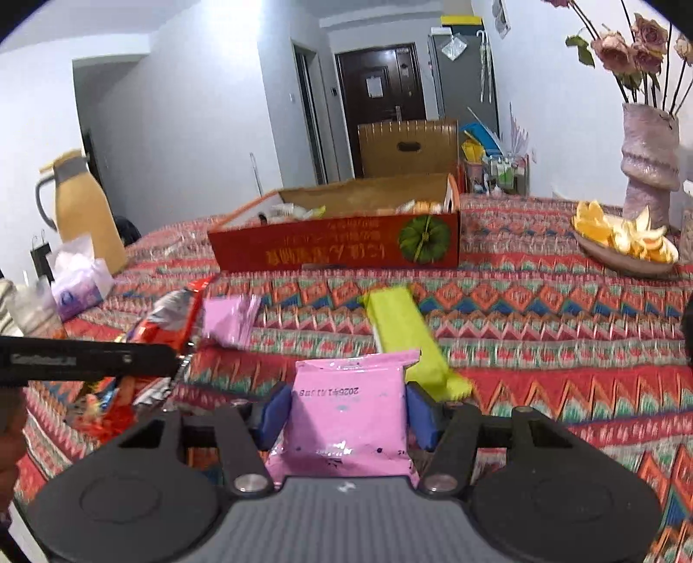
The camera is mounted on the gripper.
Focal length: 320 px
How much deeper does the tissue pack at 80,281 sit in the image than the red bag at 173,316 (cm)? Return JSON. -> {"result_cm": 22.7}
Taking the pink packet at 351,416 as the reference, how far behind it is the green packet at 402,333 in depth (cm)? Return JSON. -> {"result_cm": 11.1}
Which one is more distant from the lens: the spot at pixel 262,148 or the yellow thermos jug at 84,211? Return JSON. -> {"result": "spot at pixel 262,148"}
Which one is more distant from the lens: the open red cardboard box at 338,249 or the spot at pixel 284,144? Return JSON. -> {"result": "spot at pixel 284,144"}
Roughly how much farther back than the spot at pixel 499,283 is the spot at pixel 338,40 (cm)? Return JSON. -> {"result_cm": 308.5}
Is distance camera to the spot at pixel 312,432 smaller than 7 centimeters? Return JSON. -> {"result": false}
